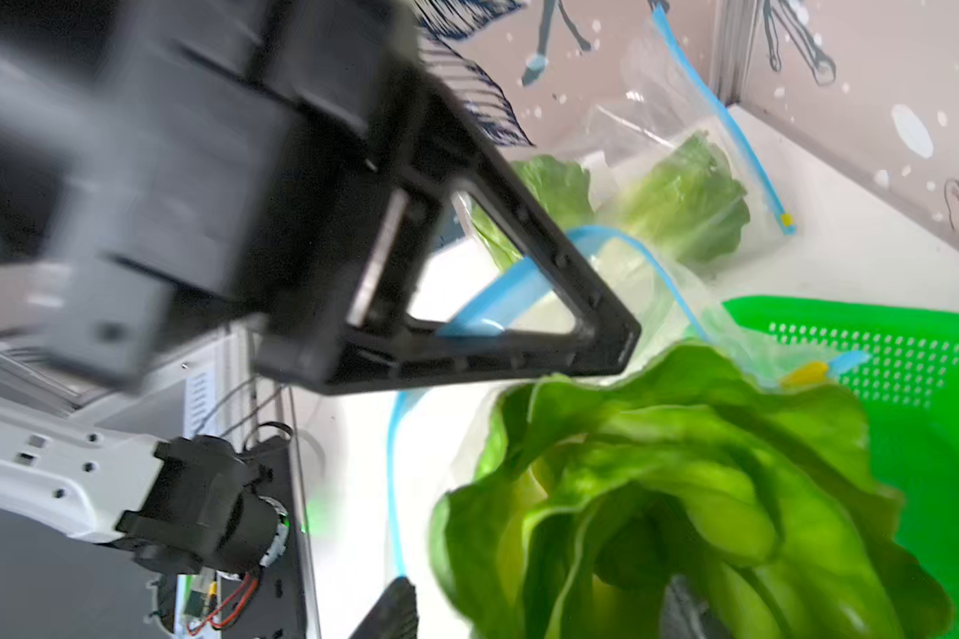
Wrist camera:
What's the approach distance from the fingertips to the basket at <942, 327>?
9.6 inches
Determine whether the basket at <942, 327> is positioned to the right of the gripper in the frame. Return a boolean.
True
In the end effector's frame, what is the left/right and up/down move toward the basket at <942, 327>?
Right: 11.6 inches and down: 2.3 inches
